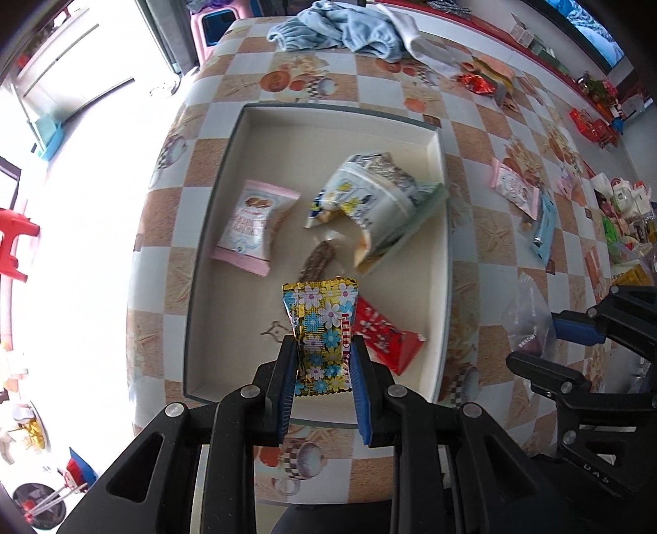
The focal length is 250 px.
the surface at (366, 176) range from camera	17.2 cm.
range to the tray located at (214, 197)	19.6 cm.
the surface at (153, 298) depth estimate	20.7 cm.
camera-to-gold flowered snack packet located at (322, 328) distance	11.7 cm.
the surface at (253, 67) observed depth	25.6 cm.
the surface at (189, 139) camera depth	23.2 cm.
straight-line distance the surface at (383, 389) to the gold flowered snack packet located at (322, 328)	4.4 cm.
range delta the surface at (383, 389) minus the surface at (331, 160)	-15.1 cm.
